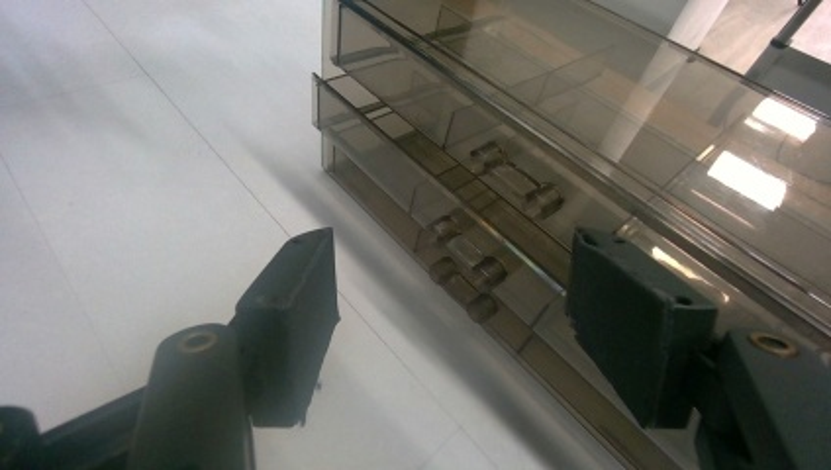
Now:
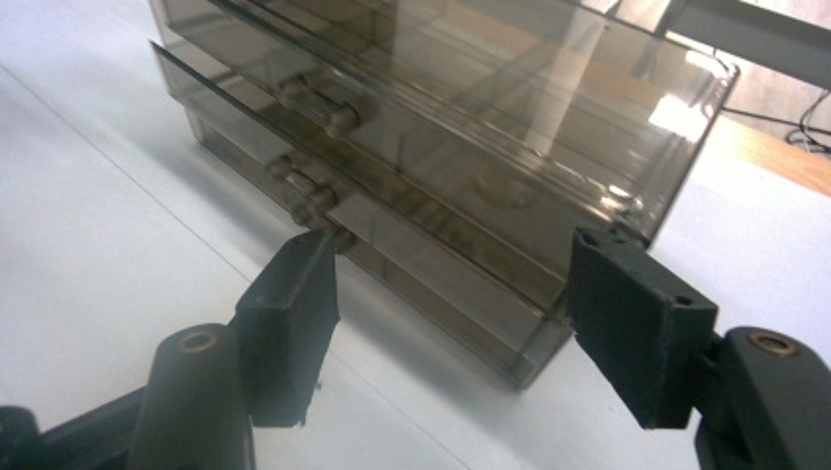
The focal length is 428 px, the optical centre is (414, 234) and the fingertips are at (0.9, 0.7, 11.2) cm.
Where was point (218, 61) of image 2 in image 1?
[371, 93]
